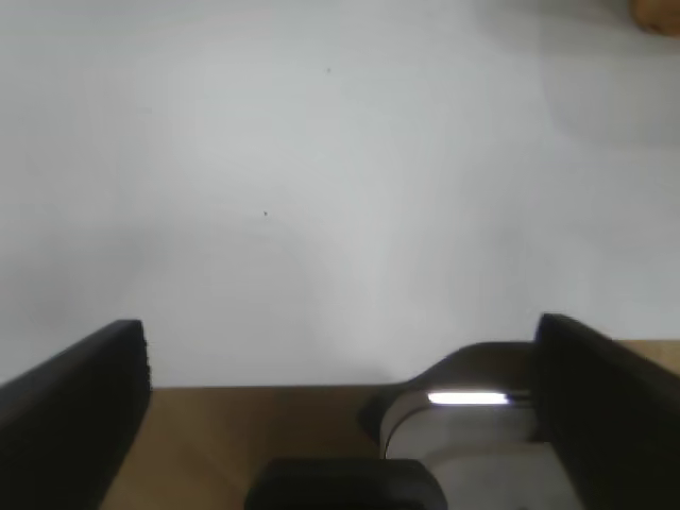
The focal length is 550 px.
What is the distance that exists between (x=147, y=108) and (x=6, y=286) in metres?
0.131

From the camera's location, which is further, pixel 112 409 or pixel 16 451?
pixel 112 409

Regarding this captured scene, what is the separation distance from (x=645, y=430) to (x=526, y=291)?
249mm

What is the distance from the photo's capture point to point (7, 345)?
31.8 cm

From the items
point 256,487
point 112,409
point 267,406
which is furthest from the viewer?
point 267,406

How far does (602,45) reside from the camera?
13.31 inches

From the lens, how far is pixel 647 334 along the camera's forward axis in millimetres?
325

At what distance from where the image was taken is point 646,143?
335mm

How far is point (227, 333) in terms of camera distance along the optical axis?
12.60 inches

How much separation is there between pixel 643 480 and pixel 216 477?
0.273 metres

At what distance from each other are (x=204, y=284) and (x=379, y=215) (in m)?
0.111

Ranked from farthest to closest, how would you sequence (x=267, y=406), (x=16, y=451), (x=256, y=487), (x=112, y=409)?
1. (x=267, y=406)
2. (x=256, y=487)
3. (x=112, y=409)
4. (x=16, y=451)

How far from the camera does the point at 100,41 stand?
33.3 cm

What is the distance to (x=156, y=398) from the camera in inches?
12.44

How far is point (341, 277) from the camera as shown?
1.063 ft

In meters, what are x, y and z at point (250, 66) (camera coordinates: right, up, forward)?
(-0.058, 0.105, 0.333)

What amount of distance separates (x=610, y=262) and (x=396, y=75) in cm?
17.0

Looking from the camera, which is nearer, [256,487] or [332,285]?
[256,487]

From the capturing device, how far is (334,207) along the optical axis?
327 mm

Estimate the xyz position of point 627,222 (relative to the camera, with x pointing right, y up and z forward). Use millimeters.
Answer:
(168, 11, 331)

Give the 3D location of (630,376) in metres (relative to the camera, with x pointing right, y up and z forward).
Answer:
(0.046, -0.022, 0.090)

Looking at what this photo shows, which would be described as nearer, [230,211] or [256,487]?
[256,487]

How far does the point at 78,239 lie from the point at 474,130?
0.244 metres
